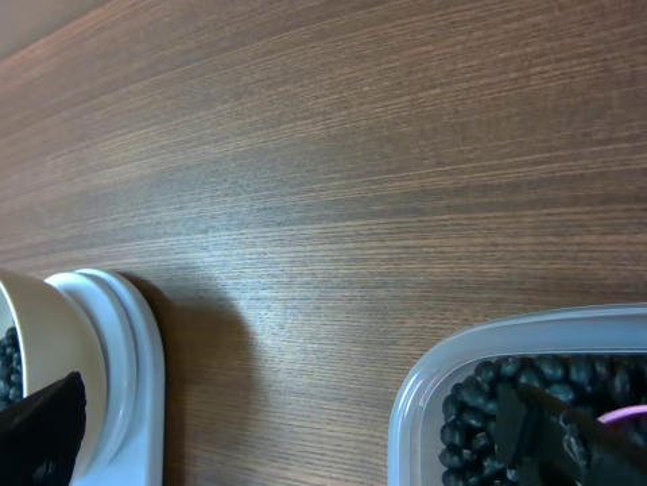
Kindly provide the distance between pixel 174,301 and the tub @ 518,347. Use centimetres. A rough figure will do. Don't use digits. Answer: Twenty-three centimetres
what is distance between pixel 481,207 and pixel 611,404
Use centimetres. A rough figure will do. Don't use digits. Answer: Ten centimetres
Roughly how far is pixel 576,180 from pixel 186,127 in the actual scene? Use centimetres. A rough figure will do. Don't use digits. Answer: Twenty-five centimetres
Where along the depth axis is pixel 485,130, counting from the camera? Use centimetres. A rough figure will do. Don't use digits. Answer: Twenty-three centimetres
